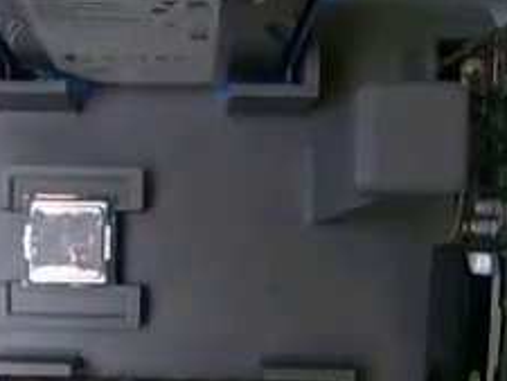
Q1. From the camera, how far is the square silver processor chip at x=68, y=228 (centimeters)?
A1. 35.3 centimeters

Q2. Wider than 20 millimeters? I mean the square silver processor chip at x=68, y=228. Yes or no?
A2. Yes

